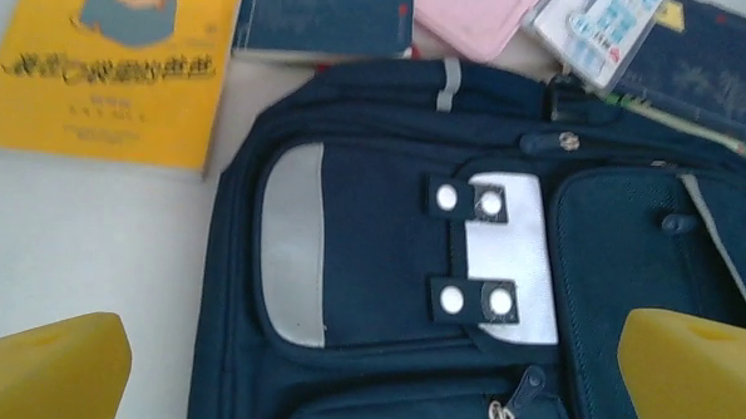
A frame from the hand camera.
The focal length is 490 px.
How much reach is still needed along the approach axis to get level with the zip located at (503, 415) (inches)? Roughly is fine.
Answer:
4 inches
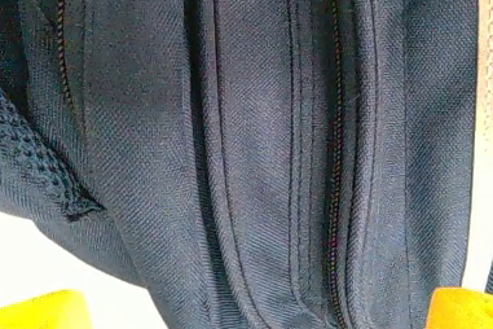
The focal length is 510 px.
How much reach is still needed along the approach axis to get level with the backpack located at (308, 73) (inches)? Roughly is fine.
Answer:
3 inches
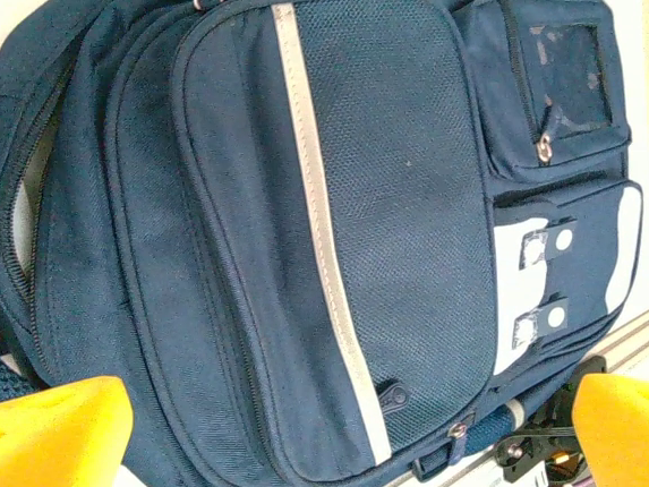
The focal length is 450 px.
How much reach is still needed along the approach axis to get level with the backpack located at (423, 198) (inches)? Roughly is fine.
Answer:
6 inches
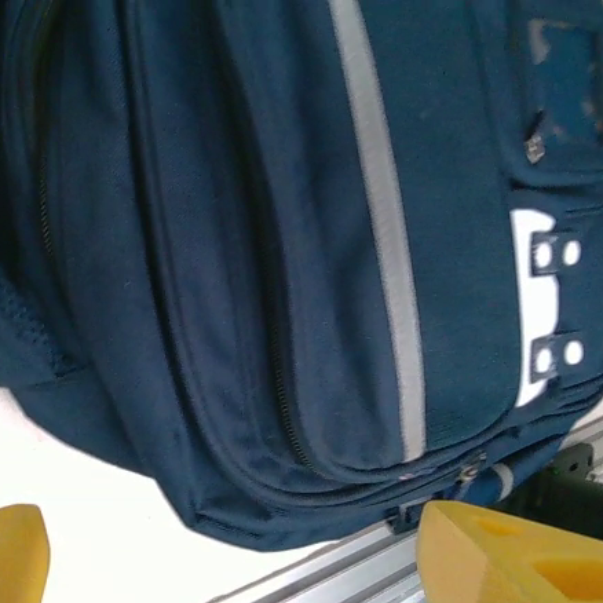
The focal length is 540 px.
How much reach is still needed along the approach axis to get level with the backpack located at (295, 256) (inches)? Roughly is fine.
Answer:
4 inches
